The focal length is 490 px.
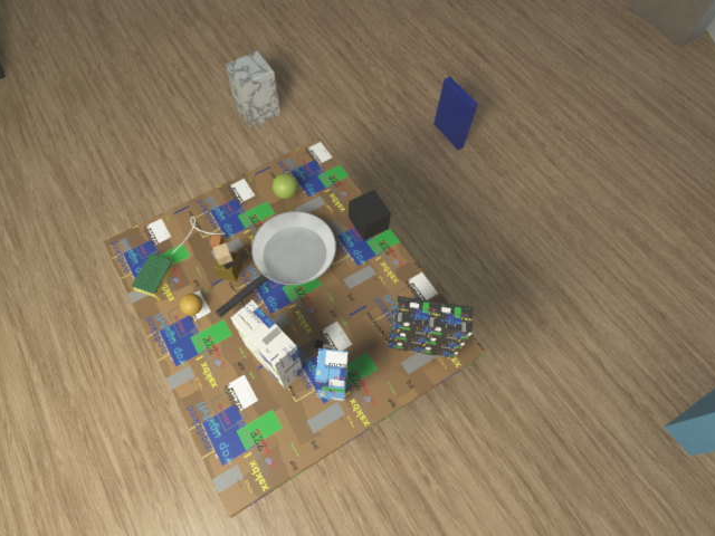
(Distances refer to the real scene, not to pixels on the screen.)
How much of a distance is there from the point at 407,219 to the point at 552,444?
1.182 meters

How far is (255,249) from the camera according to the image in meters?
1.395

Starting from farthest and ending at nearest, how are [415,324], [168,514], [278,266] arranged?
[168,514]
[278,266]
[415,324]

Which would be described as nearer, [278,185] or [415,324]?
[415,324]

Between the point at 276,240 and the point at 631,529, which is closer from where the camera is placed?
the point at 276,240

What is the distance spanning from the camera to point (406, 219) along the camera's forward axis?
8.142 feet

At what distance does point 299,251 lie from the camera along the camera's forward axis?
1.433m

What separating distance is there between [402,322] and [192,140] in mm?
2031

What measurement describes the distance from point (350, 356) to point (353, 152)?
161.6cm

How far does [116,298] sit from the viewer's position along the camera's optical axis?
223.9 cm

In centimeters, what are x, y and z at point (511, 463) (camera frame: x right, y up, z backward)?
(60.1, -77.1, -197.8)

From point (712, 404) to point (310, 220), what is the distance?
1658 mm

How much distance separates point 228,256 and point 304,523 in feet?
3.799

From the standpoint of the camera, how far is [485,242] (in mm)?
2433

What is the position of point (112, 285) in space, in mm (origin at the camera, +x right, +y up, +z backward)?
(-1165, -82, -2269)

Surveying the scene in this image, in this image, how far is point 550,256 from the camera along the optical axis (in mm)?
2409

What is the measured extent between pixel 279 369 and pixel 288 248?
1.443ft

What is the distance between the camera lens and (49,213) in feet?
7.998

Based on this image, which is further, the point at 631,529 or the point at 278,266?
the point at 631,529

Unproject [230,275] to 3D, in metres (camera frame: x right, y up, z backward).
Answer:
(-0.354, -0.020, -1.351)

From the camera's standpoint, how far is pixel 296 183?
148.3 centimetres

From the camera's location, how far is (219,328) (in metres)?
1.322

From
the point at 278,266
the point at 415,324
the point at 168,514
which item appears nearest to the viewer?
the point at 415,324
